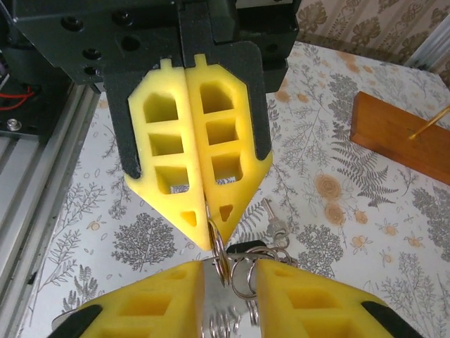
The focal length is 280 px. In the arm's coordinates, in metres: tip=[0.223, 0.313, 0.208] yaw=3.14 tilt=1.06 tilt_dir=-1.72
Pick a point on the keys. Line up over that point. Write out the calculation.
Keys: pixel (273, 222)
Going straight down, the gripper lands at: (174, 326)
Error right in the picture ≈ 0.107 m
Error up in the picture ≈ 0.111 m
Picture right, in the arm's axes = (cos(yaw), sin(yaw)) = (cos(3.14), sin(3.14)) = (-1.000, 0.002)
Picture up, in the arm's axes = (-sin(yaw), cos(yaw)) = (-0.002, -1.000)
Move = error right * picture right + error up * picture up = 0.107 * (-1.000, 0.002) + 0.111 * (-0.002, -1.000) = (-0.107, -0.111) m
Goal = tip + move = (0.223, 0.313) + (-0.107, -0.111) = (0.116, 0.202) m
Length of the move = sqrt((-0.107)^2 + (-0.111)^2) = 0.154 m
Lined up before the move (within 0.02 m)? 0.154 >= 0.02, so no
